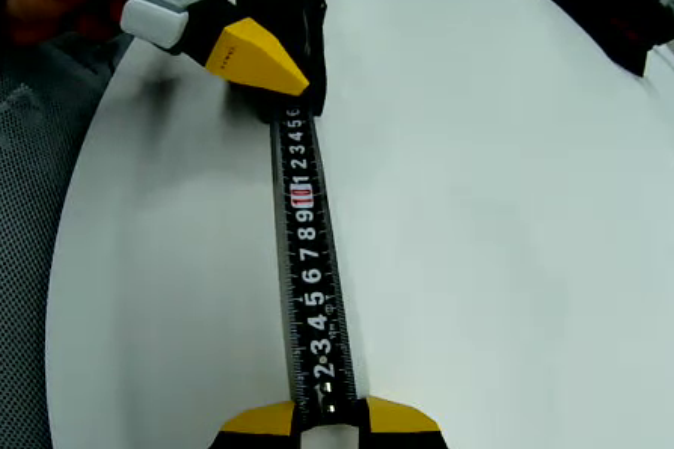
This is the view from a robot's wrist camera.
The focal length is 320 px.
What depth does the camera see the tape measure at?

117 mm

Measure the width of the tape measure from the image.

23 mm

